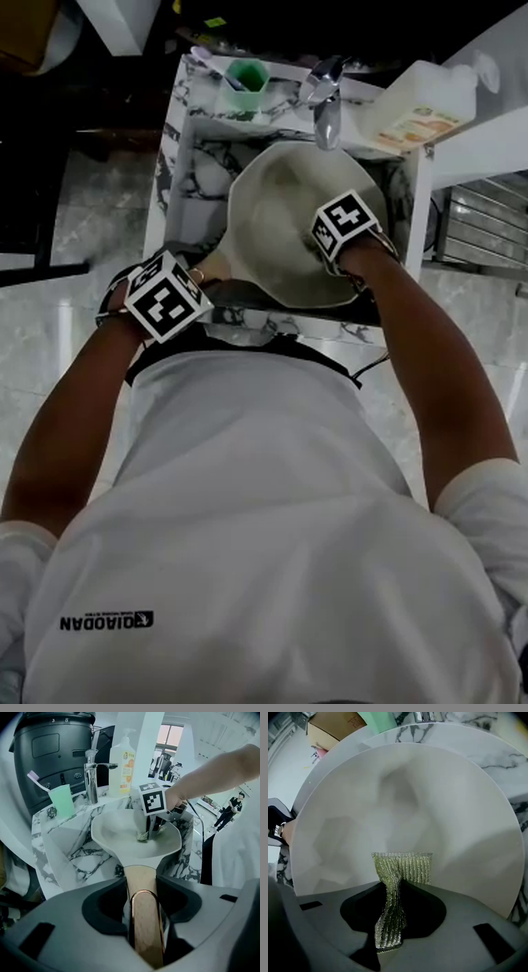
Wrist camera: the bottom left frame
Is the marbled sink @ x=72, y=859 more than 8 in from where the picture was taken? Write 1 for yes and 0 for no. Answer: 1
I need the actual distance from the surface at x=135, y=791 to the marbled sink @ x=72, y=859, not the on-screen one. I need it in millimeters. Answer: Just about 420 mm.
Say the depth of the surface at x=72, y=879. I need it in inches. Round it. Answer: Roughly 9 in from the viewpoint.
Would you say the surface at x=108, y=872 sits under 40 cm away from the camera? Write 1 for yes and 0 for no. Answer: 1
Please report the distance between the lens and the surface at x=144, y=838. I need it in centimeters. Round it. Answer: Approximately 31 cm.
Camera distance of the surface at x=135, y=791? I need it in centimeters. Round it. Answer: It's about 35 cm away.
